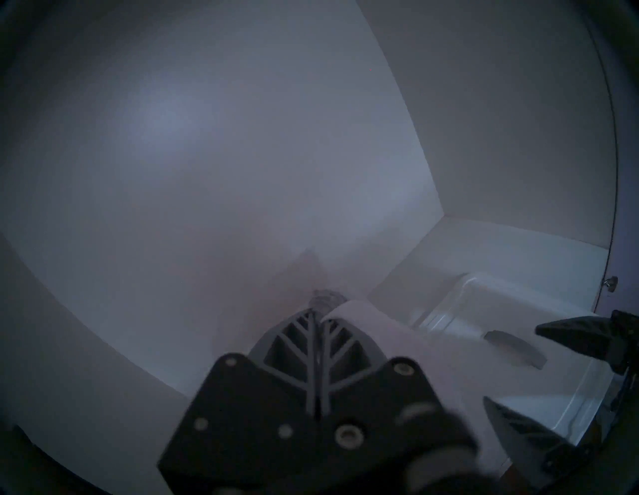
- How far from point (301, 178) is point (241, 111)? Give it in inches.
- Roughly 7.6 in.
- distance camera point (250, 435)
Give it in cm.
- Approximately 5.1 cm.
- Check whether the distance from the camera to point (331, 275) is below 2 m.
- yes
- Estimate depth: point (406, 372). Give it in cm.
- 7.2 cm from the camera.
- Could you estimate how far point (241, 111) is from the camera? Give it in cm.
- 47.3 cm or so.
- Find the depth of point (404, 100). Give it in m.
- 0.660 m, roughly.
